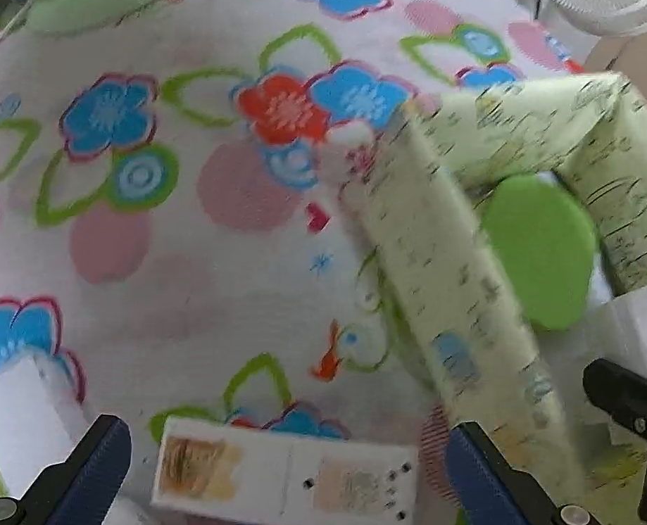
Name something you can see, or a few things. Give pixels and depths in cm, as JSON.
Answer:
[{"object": "worktop", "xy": [175, 248], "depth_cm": 23.3}]

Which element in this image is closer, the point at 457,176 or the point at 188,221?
the point at 457,176

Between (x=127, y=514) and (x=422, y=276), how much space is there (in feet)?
0.580

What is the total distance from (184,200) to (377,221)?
0.113 meters

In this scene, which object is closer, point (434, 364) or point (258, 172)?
point (434, 364)

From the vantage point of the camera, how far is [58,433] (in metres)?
0.166

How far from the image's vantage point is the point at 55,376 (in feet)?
0.612

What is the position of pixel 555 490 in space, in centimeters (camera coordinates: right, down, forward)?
(8.0, 7.3, 11.5)

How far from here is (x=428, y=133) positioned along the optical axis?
0.166 metres

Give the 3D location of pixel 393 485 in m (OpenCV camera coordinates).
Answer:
(0.034, 0.100, 0.177)

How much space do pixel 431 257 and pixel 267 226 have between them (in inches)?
4.25

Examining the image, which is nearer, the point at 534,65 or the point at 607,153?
the point at 607,153

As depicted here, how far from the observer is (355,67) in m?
0.290

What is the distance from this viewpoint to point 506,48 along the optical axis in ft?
1.037

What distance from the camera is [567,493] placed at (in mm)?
110

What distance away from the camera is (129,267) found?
8.93 inches

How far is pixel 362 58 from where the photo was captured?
29.3 cm

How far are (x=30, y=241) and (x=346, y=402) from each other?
0.707 ft
